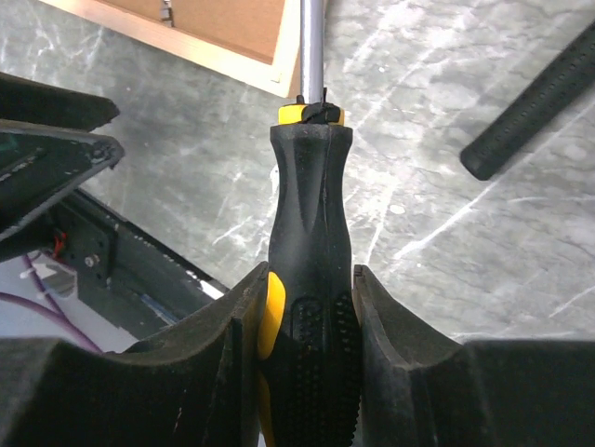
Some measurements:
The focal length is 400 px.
Along the camera's viewing axis, the spot at pixel (456, 44) is 0.200m out.
Along the camera's viewing axis, the spot at pixel (446, 110) is 0.213m out.
Along the camera's viewing axis, the spot at pixel (287, 372) is 0.096m out.
Along the camera's viewing axis, the spot at pixel (52, 20) is 0.351m out.
